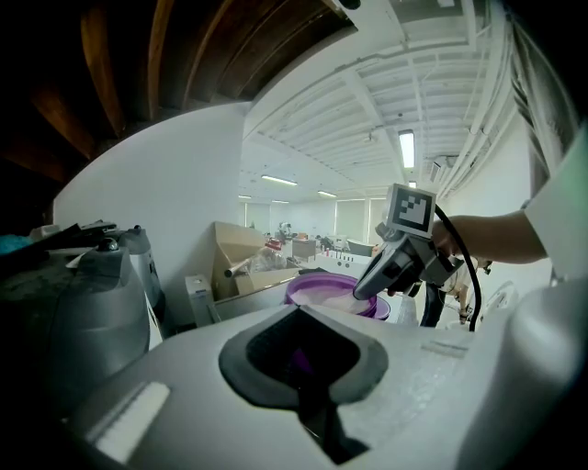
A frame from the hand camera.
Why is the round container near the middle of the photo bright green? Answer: It isn't green; the round container near the middle is purple.
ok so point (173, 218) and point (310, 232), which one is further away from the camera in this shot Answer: point (310, 232)
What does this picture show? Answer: A wide-angle view of a bright, white-walled workspace, with a person's arm reaching in from the right beside a grey hand-held device and various containers around a pale surface.
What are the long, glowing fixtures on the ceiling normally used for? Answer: They are normally used to light up a room.
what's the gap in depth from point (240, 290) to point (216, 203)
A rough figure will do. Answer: 56 cm
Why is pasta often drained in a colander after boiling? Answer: The holes let the hot water run out while keeping the pasta in.
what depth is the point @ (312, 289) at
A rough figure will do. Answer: 27 cm
